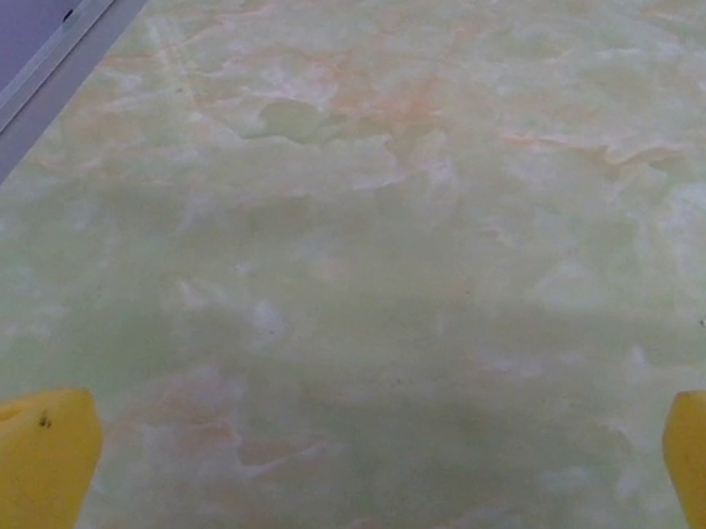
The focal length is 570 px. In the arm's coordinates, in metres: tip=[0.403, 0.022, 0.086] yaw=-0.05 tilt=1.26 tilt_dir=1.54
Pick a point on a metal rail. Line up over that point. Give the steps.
Metal rail: at (39, 89)
Spot straight below the gripper: (395, 508)
Error right in the picture: about -0.193 m
Error up in the picture: about 0.209 m
Picture right, in the arm's axes = (cos(yaw), sin(yaw)) = (cos(-0.05), sin(-0.05)) = (0.999, -0.050)
Picture up, in the arm's axes = (-sin(yaw), cos(yaw)) = (0.050, 0.999)
Move = error right * picture right + error up * picture up = -0.193 * (0.999, -0.050) + 0.209 * (0.050, 0.999) = (-0.182, 0.218) m
New position = tip + move = (0.403, 0.022) + (-0.182, 0.218) = (0.221, 0.240) m
Length of the move = sqrt((-0.182)^2 + 0.218^2) = 0.284 m
Lined up already (within 0.02 m)? 0.284 >= 0.02, so no
